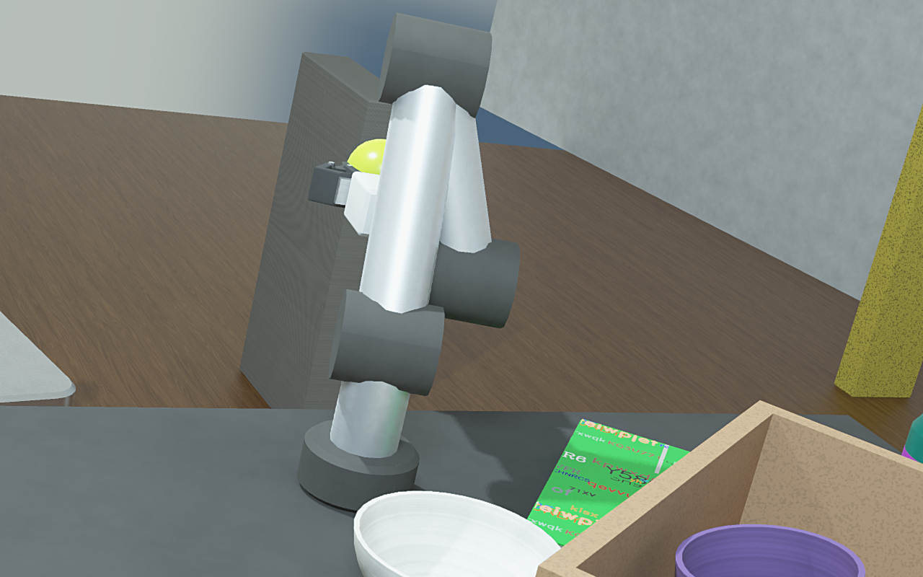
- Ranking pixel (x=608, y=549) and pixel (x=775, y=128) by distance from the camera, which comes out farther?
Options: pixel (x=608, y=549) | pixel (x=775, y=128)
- pixel (x=775, y=128)
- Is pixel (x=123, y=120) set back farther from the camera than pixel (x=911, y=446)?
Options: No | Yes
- Yes
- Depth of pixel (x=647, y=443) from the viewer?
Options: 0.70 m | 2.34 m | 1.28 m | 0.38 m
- 1.28 m
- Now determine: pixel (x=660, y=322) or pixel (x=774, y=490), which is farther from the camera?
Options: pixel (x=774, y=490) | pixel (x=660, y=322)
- pixel (x=660, y=322)
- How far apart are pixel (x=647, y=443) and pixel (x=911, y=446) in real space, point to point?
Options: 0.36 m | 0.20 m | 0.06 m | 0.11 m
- 0.20 m
